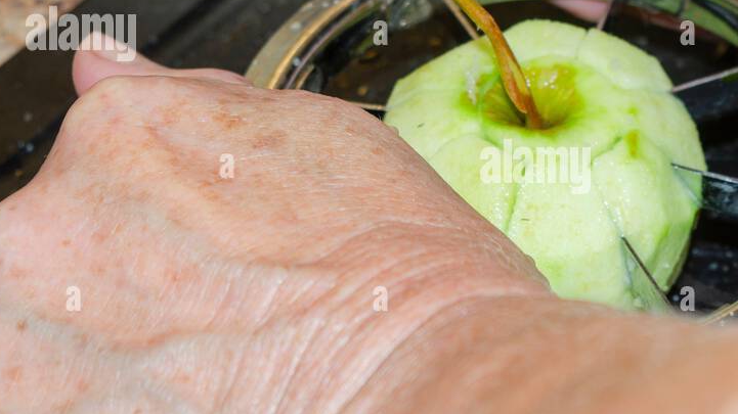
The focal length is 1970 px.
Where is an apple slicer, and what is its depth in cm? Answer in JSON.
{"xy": [706, 72], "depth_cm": 39.0}
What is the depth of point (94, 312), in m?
0.292
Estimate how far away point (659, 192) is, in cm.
34.5
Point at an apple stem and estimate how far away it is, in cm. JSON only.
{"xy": [494, 36], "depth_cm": 33.5}
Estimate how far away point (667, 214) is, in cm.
34.5
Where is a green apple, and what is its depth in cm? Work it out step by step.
Location: (565, 153)
Opposite edges: (432, 60), (687, 243)
Size in pixels = sqrt((687 - 432)**2 + (243 - 60)**2) = 314 px
Actual size ~ 5.5 cm
Depth = focal length * actual size / size in pixels = 1970 * 5.5 / 314 = 34.5 cm
